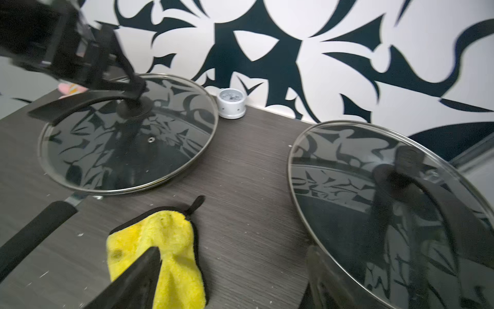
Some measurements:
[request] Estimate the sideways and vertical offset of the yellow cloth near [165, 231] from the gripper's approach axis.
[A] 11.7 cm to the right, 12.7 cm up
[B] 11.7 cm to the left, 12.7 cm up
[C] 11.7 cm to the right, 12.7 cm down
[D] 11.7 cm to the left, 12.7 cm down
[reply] [D] 11.7 cm to the left, 12.7 cm down
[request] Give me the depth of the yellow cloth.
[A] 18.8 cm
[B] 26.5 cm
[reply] [B] 26.5 cm
